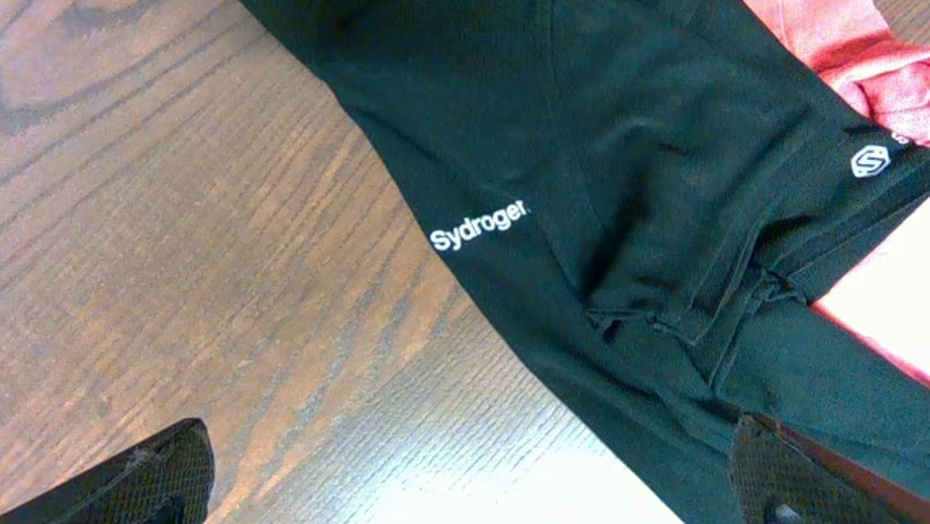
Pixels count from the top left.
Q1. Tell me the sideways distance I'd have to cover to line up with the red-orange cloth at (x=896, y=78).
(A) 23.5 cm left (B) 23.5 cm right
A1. (B) 23.5 cm right

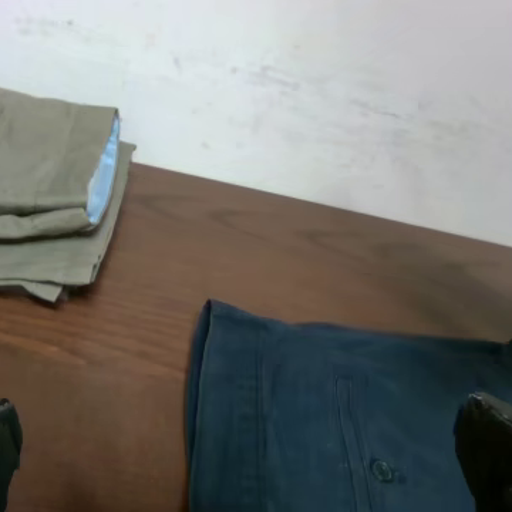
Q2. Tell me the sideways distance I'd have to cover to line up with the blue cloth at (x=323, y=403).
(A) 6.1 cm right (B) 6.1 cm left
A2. (A) 6.1 cm right

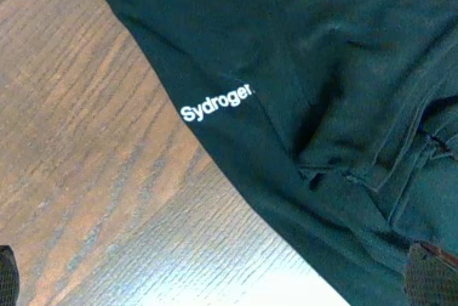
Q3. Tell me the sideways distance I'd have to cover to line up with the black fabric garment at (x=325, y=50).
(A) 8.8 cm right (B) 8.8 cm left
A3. (A) 8.8 cm right

